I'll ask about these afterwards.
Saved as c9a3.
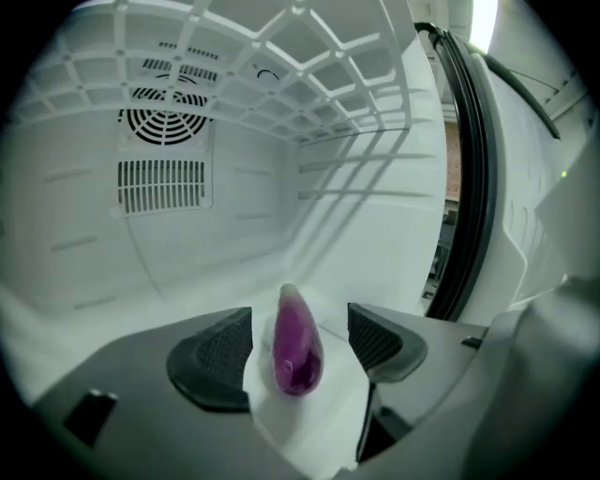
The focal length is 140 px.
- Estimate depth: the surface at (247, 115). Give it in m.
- 0.11 meters
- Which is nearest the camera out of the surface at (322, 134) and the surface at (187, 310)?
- The surface at (187, 310)
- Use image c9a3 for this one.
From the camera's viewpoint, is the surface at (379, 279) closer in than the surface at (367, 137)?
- No
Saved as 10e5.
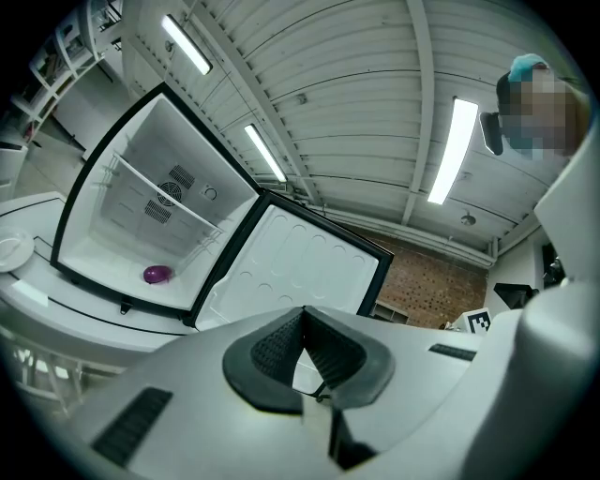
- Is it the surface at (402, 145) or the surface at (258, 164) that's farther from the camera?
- The surface at (258, 164)
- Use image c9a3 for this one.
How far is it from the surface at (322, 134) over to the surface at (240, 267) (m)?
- 0.22 meters
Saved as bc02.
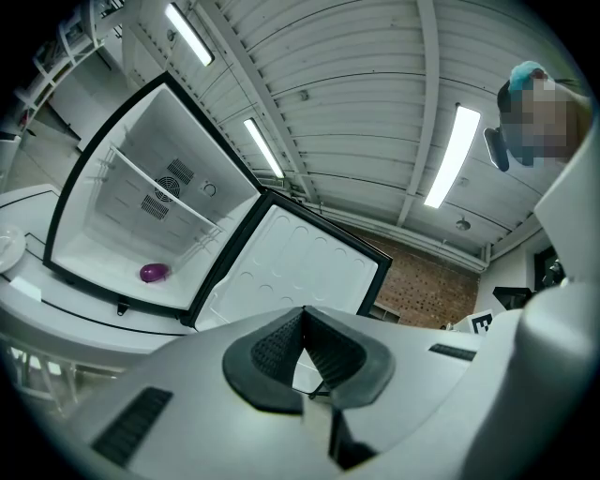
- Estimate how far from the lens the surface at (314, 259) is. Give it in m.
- 0.37 meters
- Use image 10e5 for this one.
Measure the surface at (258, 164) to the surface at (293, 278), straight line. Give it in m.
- 3.63 meters
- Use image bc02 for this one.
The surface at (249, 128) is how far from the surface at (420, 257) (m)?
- 3.76 meters
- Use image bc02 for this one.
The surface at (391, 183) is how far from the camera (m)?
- 1.90 meters
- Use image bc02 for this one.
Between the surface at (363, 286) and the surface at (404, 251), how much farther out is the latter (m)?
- 2.09 meters
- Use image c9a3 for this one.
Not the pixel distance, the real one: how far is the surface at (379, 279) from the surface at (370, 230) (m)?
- 0.06 meters
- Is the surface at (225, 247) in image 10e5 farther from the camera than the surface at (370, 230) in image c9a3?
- Yes
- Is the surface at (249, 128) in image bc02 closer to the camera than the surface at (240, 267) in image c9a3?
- No
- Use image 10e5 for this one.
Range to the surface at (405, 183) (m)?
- 1.76 meters
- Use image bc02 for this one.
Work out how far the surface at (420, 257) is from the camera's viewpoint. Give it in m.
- 2.29 meters
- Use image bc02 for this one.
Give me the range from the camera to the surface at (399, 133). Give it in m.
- 1.20 meters
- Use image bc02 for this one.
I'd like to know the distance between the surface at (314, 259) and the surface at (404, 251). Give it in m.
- 2.87 meters
